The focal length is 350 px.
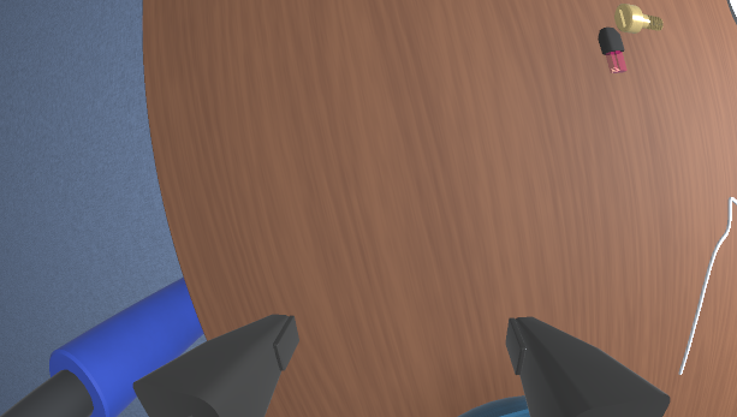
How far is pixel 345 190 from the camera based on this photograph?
218 mm

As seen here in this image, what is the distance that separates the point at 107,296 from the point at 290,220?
1323mm

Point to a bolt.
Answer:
(635, 19)

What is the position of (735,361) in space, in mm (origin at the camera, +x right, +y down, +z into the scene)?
(404, 166, 209)

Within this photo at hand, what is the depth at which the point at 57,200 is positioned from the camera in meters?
1.060

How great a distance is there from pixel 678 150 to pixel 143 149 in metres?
1.302

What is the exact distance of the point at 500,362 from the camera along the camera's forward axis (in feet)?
0.728

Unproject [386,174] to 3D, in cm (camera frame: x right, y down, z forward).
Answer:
(1.1, -2.1, 21.5)

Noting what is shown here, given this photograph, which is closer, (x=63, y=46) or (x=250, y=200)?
(x=250, y=200)

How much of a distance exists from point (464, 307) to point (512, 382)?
7.7 centimetres

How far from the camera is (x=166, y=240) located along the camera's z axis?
1038 millimetres

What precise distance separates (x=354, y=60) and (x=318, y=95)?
3.1 centimetres

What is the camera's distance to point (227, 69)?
215 mm

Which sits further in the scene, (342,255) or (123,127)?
(123,127)

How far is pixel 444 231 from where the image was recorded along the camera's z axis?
21.6 centimetres

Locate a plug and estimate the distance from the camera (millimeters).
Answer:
[612,49], 186 millimeters

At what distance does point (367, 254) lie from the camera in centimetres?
22.0

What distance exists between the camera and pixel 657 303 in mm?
211

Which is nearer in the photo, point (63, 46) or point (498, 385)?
point (498, 385)
